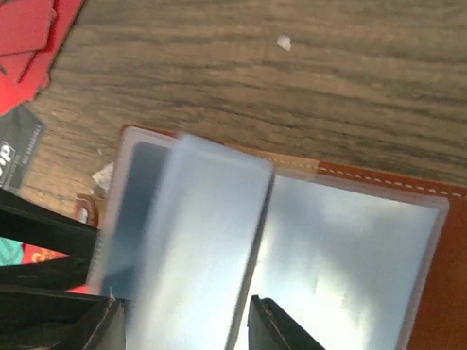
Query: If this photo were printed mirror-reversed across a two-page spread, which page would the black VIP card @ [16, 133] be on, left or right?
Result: right
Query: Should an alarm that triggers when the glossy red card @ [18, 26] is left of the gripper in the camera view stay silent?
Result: no
